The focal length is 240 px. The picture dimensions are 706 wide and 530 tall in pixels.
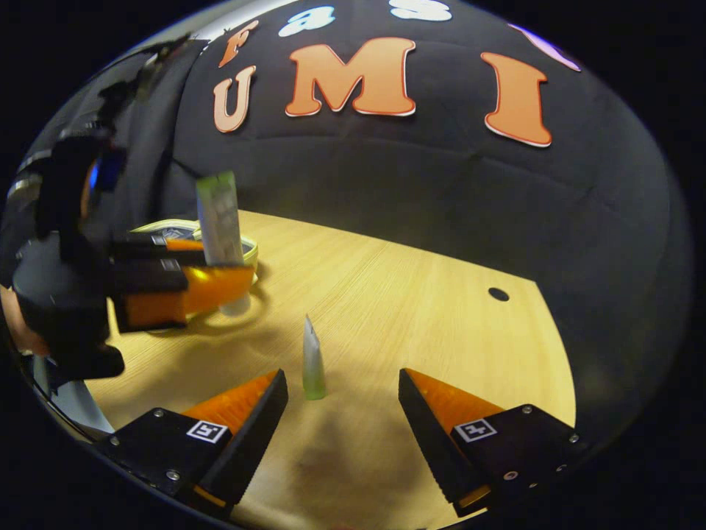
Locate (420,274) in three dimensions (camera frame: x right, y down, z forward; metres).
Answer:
(0.152, 0.023, 0.519)

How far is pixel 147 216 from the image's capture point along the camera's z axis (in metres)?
0.824

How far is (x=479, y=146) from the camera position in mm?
406

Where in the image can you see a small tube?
[312,360]

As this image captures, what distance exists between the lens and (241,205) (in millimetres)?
819

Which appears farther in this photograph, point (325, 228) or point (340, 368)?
point (325, 228)

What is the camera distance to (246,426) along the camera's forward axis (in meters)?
0.073

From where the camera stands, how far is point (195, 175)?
0.828 m

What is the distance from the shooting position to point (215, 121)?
63.7 cm

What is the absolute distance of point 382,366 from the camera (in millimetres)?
286

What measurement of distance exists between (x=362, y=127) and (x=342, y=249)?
1.181 ft

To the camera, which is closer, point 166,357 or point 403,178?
point 166,357

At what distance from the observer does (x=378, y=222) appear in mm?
639

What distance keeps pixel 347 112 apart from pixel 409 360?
619mm

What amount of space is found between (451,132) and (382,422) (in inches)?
23.55

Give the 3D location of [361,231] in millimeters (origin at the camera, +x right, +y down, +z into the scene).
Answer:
(25, -110, 679)

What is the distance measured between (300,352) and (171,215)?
1.112m

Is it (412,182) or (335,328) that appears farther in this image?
(412,182)
